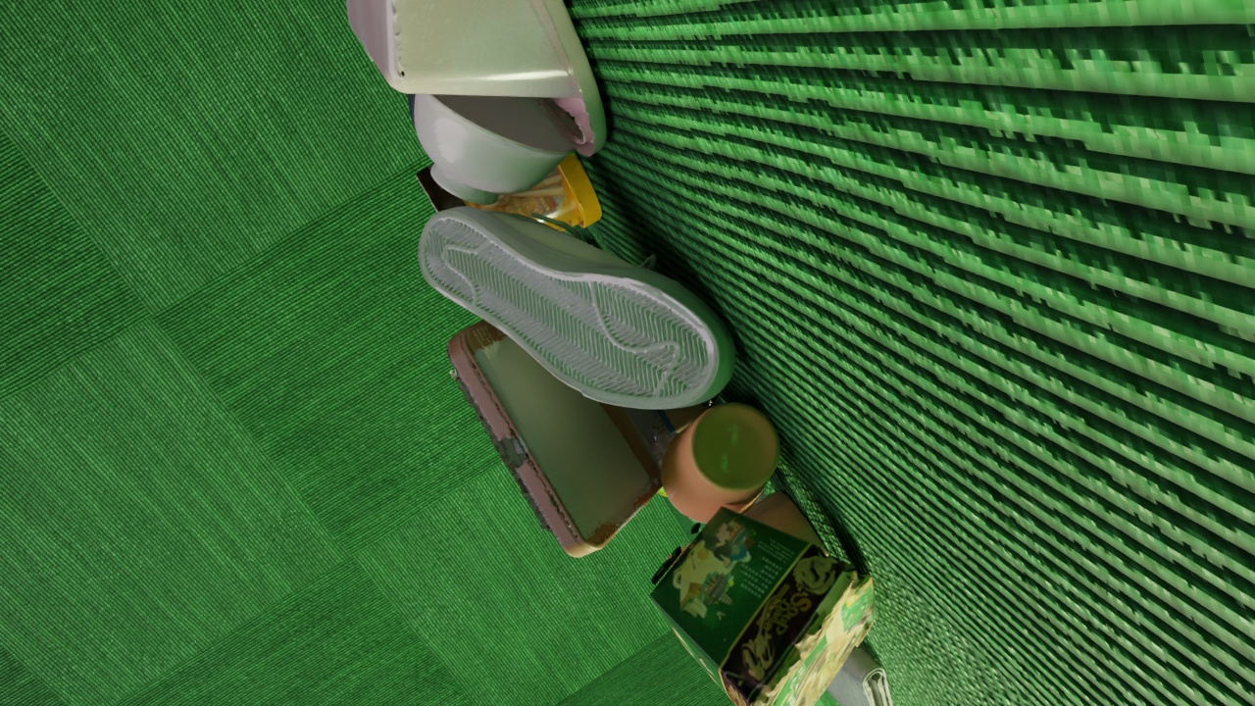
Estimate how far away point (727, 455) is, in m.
0.586
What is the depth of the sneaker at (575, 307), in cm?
60.5
